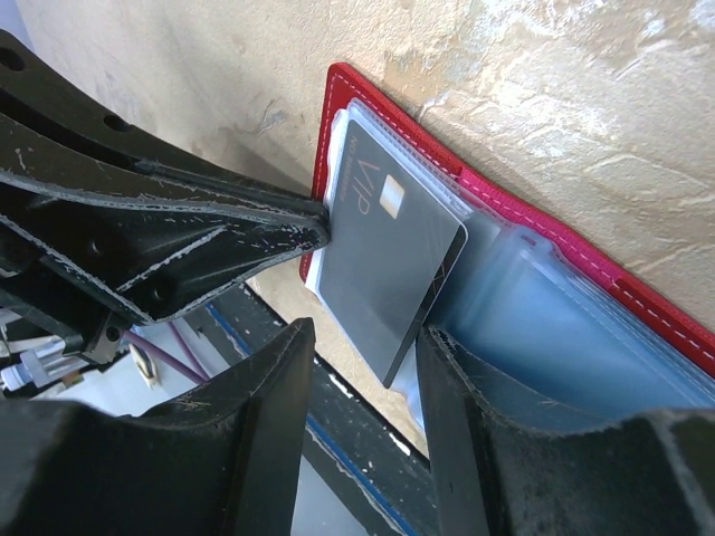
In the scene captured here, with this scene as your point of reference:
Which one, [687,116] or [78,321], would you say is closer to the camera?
[687,116]

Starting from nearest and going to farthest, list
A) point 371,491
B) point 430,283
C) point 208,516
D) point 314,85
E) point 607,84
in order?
1. point 208,516
2. point 607,84
3. point 430,283
4. point 314,85
5. point 371,491

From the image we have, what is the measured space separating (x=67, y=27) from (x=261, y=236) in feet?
1.071

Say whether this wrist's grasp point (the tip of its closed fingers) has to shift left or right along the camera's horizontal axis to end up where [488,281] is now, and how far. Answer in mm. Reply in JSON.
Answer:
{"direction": "right", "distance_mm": 34}

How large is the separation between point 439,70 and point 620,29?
1.67 inches

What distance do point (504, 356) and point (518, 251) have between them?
32 millimetres

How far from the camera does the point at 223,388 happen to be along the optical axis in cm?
8.6

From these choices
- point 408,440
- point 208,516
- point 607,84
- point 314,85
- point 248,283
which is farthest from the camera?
point 248,283

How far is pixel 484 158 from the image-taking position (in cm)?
11.1

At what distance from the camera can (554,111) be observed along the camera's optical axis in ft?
0.305

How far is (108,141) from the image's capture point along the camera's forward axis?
0.144 m

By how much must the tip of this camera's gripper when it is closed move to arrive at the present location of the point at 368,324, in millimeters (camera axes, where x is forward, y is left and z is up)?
(16, -2, -1)

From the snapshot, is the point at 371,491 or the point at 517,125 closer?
the point at 517,125

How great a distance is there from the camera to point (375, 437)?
0.219m

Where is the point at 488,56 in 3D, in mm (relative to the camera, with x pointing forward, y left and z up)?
(99, -28, 49)

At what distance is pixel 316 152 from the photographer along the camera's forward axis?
0.531ft

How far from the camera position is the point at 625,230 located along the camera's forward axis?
0.092m

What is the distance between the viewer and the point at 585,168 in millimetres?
93

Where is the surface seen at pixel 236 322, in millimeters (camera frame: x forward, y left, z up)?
(316, 94, -34)

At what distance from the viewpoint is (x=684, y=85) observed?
75 millimetres

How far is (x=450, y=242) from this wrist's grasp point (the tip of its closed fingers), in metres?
0.049

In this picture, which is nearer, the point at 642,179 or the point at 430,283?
the point at 642,179

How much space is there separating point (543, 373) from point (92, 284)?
151mm

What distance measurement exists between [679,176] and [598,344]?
0.038 meters

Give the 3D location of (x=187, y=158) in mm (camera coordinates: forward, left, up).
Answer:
(155, 63, 41)

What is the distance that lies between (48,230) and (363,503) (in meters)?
0.217

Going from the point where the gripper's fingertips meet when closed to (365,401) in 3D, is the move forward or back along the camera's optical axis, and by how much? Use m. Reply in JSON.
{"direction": "forward", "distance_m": 0.070}
